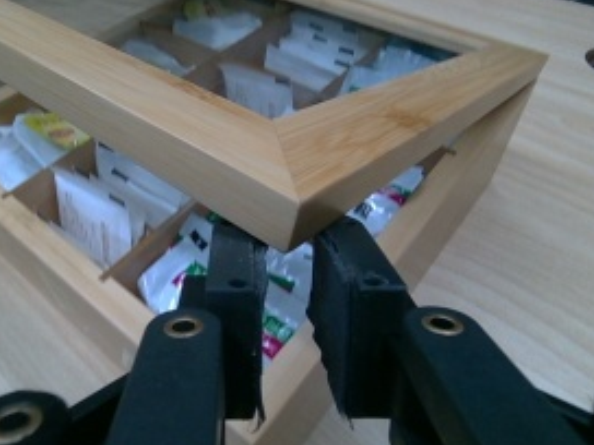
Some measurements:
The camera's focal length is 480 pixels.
From the lens, the spot at (304, 391) is about sixteen centimetres away.
The camera sees the spot at (57, 203) at a depth of twenty-one centimetres.
In this photo, of the spot at (564, 258) and the spot at (125, 317), the one closer to the camera is the spot at (125, 317).
Seen from the camera, the spot at (219, 7) lies at a depth of thirty-two centimetres.
Depth-wise, of the spot at (186, 94) and the spot at (73, 267), the nearer is the spot at (186, 94).
Measured in 3D, the distance from the spot at (125, 317) to the spot at (73, 267) is three centimetres.
